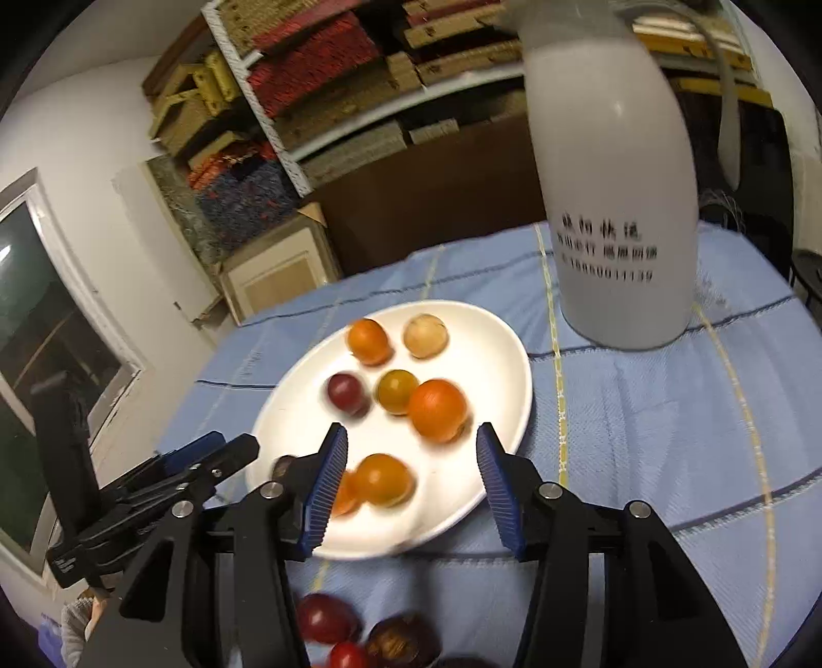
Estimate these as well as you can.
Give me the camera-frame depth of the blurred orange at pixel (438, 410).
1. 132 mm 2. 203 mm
2
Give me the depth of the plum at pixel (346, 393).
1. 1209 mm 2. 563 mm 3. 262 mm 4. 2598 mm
3
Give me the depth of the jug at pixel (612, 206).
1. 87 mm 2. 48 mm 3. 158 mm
3
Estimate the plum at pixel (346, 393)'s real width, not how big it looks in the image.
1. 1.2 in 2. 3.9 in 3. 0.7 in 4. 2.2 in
1
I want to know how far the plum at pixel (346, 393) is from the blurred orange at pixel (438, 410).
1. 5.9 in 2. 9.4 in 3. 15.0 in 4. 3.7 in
4
